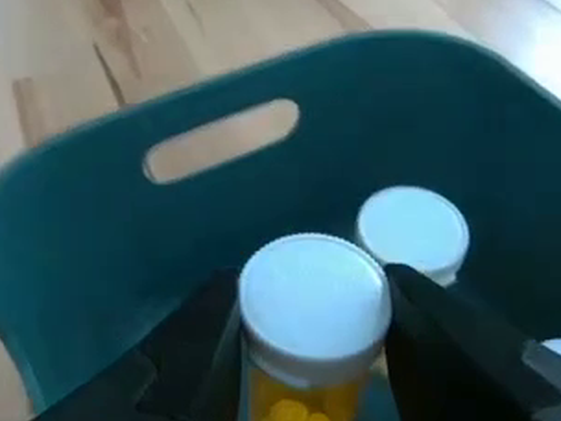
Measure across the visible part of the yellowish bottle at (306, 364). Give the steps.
Real size: about 2.0 cm
Edges: (251, 369), (375, 359)
Size in the image = sqrt((375 - 251)^2 + (369 - 359)^2) = 124 px
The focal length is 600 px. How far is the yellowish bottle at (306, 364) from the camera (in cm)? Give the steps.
Depth = focal length * real size / size in the image = 600 * 2.0 / 124 = 9.7 cm
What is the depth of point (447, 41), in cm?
16.9
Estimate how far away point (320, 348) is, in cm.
9.3
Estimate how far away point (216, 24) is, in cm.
31.8
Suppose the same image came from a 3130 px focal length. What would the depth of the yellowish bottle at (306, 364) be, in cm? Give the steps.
Depth = focal length * real size / size in the image = 3130 * 2.0 / 124 = 50.5 cm
